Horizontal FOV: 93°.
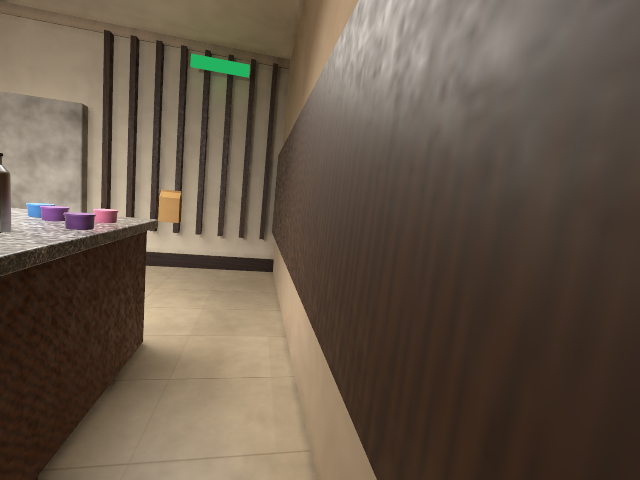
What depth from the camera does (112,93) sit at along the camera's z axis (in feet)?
13.480

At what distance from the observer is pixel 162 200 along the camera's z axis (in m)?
2.072

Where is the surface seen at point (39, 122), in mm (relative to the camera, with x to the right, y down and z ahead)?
(-3550, -1487, 3865)

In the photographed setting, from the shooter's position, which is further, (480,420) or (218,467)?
(218,467)

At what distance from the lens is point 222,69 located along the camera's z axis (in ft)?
13.431

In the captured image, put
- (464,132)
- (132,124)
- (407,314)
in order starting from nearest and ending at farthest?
(464,132) → (407,314) → (132,124)

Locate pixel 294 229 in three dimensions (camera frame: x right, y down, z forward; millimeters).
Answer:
(-177, -73, 2119)

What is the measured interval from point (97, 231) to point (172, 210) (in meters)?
0.692

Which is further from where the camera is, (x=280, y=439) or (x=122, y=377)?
(x=122, y=377)

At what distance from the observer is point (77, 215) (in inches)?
54.83

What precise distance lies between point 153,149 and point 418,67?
177.43 inches

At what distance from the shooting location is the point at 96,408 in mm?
1538

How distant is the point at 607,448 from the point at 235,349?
7.542 ft

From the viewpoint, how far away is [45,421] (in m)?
1.176

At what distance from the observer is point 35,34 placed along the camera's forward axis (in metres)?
3.863

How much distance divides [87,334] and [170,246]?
3308 mm

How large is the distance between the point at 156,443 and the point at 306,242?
1.138 metres

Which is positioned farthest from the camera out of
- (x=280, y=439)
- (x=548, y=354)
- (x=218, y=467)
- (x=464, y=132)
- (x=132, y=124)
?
(x=132, y=124)

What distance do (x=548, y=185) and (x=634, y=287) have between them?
0.113 metres

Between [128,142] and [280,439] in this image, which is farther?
[128,142]

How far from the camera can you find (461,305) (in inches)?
15.76

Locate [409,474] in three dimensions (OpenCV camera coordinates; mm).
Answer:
(144, 376, 490)

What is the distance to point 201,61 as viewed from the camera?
13.223 ft
